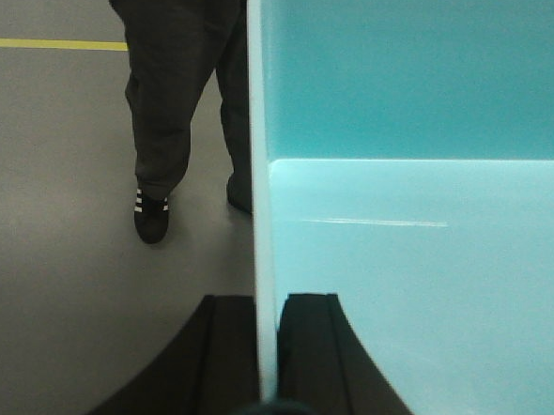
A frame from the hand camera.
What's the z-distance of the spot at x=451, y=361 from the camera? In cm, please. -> That's 21.3 cm.
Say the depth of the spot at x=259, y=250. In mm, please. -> 122 mm from the camera.
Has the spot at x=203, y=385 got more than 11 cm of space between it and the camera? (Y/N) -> N.
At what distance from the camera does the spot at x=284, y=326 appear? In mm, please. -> About 98 mm from the camera.
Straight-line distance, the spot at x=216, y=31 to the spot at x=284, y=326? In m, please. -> I get 0.813 m.
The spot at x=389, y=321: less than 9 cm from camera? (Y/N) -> N.
